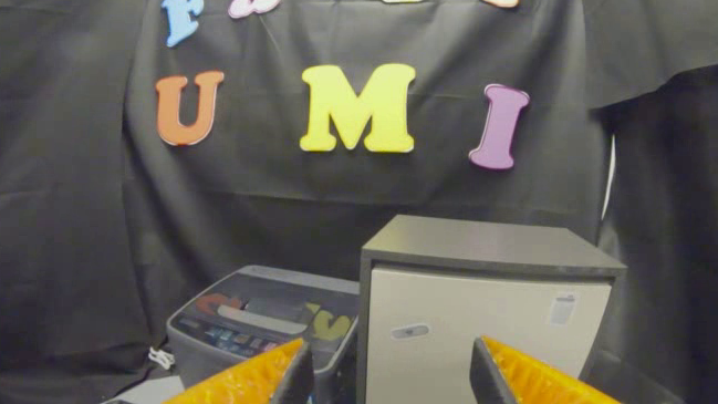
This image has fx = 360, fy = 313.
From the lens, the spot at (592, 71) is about 810 mm away.
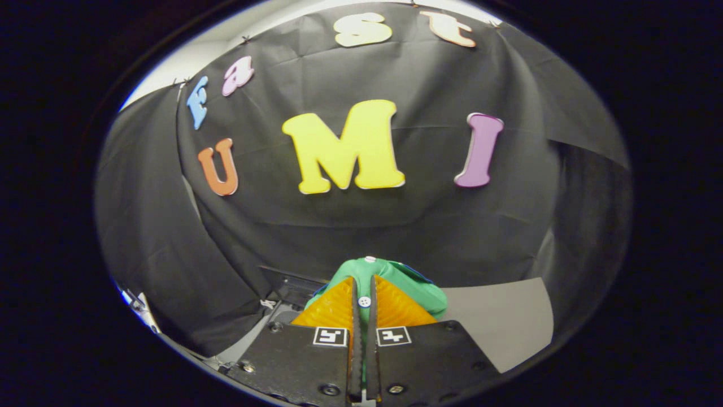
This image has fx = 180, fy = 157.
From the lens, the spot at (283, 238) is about 783 mm away.
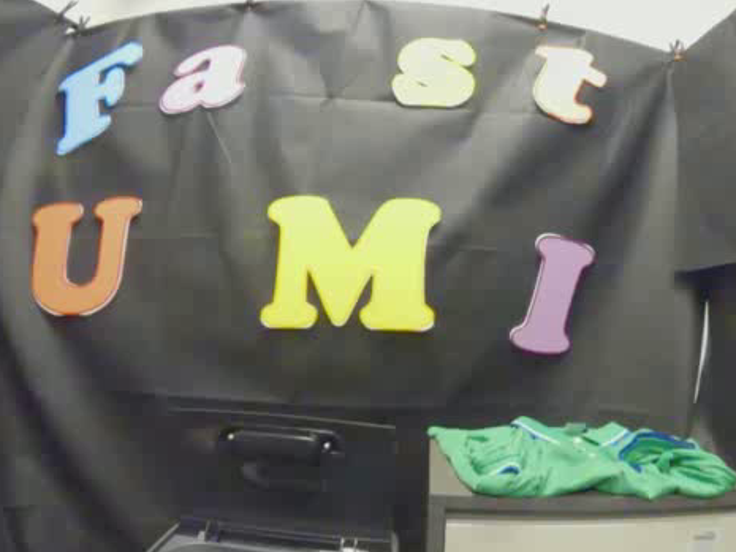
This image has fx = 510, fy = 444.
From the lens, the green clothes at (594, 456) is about 474 mm away.
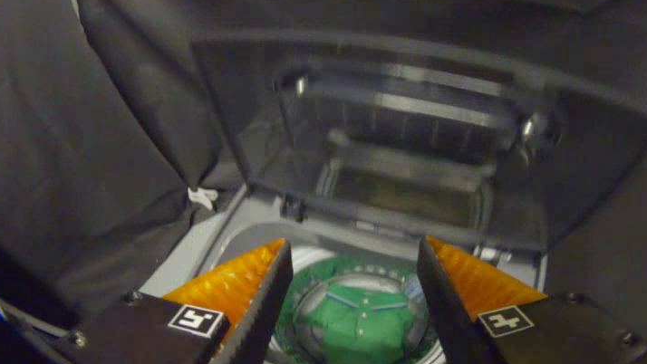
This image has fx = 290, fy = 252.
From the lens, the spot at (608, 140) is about 122 mm away.
